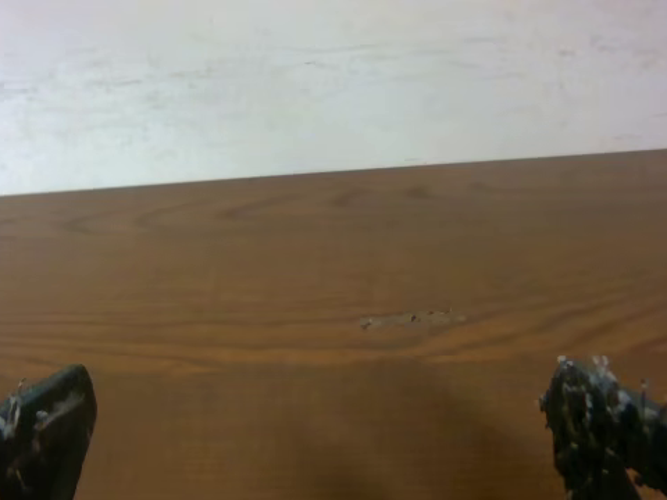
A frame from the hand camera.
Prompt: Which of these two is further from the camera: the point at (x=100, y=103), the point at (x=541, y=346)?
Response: The point at (x=100, y=103)

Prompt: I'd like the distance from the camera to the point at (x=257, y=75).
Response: 53.8 cm

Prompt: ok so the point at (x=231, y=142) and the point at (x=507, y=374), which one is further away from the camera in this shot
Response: The point at (x=231, y=142)

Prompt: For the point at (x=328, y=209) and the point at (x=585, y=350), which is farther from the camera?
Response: The point at (x=328, y=209)

